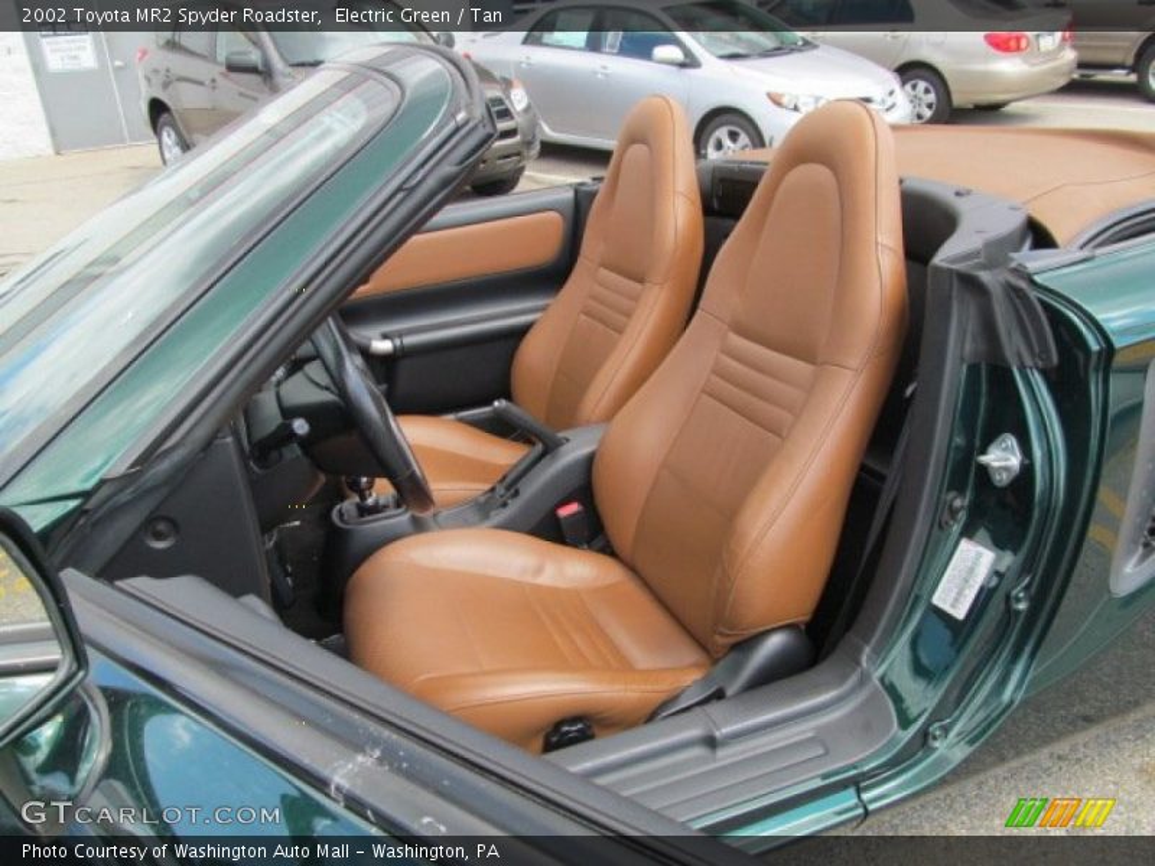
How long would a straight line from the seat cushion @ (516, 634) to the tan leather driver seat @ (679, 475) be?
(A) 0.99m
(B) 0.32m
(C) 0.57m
B
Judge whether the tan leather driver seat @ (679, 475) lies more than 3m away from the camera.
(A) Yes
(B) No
B
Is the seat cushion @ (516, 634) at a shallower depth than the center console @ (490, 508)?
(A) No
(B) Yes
B
